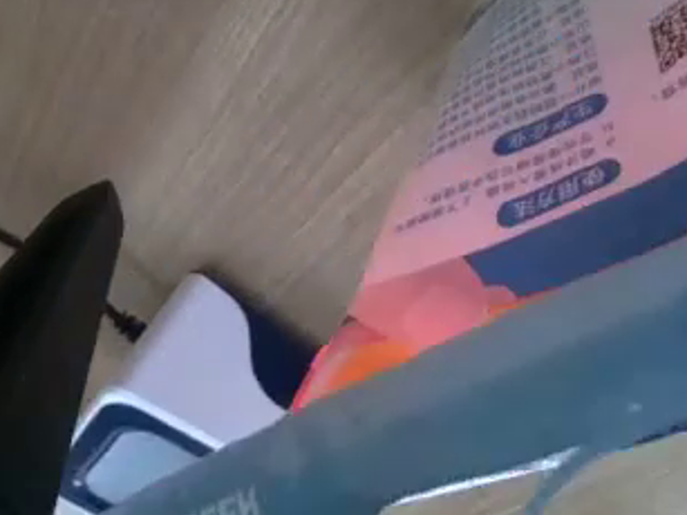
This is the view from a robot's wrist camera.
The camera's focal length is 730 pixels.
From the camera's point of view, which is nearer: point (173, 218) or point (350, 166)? point (350, 166)
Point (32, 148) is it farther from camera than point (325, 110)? yes
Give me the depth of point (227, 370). 25.2 centimetres
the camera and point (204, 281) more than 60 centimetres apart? no
